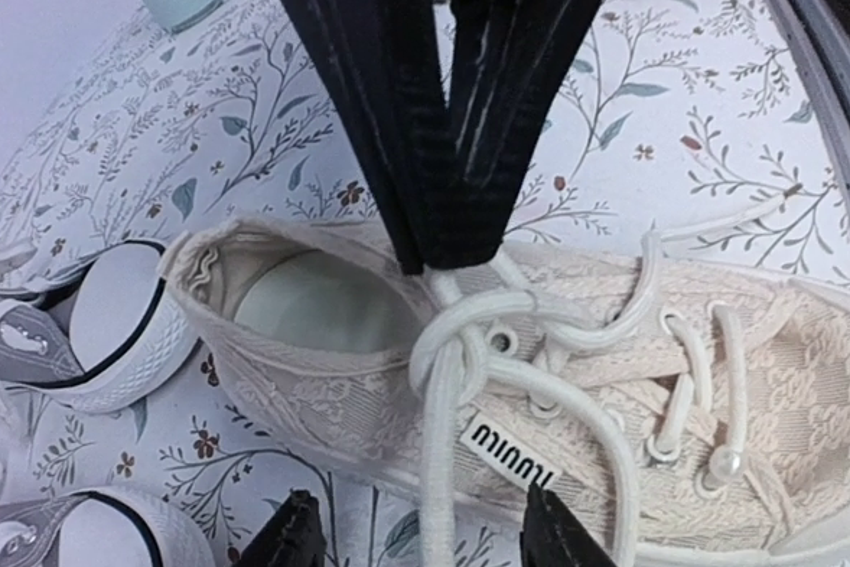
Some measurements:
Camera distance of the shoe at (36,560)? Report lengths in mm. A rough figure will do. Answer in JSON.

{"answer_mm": 125}

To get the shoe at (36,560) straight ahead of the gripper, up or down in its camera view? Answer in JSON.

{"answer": "down"}

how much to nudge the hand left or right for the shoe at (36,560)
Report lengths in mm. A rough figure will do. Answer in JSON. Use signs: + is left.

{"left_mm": 148}

